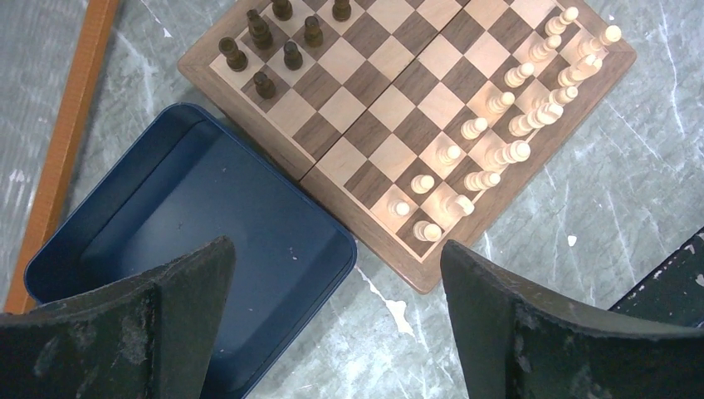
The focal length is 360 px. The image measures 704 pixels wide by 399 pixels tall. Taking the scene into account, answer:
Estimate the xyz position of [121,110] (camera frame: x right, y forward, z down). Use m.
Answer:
(-0.206, 0.319, -0.081)

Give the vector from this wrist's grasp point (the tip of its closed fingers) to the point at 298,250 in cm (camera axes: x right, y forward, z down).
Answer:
(-4.1, 17.0, 2.6)

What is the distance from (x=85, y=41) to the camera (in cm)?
29.5

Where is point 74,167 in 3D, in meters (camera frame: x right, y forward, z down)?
(-0.246, 0.316, -0.030)

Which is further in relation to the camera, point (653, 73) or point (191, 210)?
point (653, 73)

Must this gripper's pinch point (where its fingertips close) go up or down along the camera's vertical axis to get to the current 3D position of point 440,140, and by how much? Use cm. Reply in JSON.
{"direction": "up", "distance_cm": 7.0}

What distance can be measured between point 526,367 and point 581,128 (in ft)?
1.10

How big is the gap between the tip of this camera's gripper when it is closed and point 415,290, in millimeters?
179

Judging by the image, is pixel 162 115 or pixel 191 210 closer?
pixel 162 115

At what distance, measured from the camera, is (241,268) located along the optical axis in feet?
1.04

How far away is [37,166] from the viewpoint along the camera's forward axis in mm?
311

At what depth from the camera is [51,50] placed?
12.37 inches

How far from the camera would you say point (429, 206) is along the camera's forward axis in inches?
11.94

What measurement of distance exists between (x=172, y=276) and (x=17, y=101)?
34.2 cm

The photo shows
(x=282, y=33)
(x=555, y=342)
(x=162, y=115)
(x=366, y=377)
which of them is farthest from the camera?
(x=366, y=377)

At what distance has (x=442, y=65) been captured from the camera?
307 mm

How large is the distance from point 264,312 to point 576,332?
0.958 ft

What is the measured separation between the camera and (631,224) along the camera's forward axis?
33.8 cm

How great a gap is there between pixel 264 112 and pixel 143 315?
0.24 meters

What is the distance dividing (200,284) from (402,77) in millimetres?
249

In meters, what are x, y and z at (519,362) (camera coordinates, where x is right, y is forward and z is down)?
(0.038, 0.080, 0.036)

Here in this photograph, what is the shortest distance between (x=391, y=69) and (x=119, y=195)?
9.92 inches

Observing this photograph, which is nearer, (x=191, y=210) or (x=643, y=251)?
(x=191, y=210)

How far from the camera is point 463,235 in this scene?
0.30 m

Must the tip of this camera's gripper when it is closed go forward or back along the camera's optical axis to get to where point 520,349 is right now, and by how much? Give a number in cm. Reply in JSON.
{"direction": "back", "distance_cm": 6.9}

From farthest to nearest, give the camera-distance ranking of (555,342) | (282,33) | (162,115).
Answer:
(282,33)
(162,115)
(555,342)

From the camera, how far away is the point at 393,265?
0.990 feet
